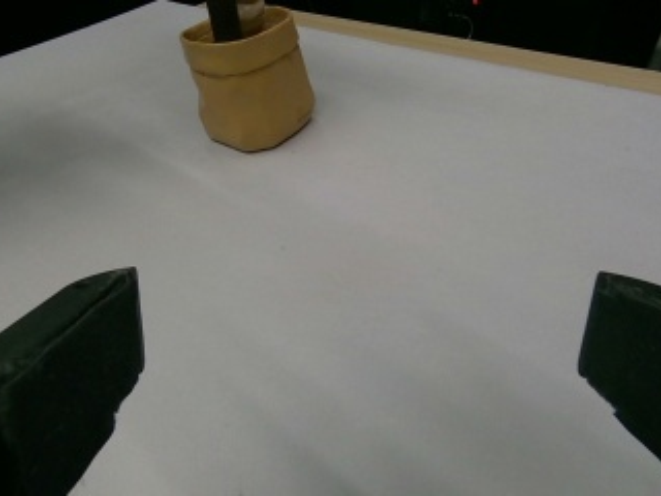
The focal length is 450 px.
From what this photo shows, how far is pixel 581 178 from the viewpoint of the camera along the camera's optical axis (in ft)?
0.864

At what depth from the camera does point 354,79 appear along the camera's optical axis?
0.388 metres

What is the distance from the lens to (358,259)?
9.19 inches

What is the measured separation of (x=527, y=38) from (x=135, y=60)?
1376 millimetres

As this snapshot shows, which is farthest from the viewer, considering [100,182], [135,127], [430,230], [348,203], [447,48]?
[447,48]

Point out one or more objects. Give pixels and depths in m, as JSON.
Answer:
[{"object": "cup", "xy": [250, 87], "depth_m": 0.287}]

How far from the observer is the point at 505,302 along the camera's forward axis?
20.5cm

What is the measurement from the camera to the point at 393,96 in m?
0.359

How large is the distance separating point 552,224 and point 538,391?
0.100m

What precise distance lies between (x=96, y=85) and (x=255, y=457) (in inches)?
16.46

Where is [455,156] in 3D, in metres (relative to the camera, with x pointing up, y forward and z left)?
(0.059, 0.292, -0.080)

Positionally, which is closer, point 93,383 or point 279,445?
point 93,383

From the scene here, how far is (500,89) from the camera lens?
34.9 centimetres

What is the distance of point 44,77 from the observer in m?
0.473

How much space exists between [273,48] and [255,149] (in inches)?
2.69

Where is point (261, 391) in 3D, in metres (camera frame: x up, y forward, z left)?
(-0.059, 0.185, 0.029)

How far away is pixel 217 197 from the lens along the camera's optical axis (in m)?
0.284

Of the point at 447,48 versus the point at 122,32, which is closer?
the point at 447,48
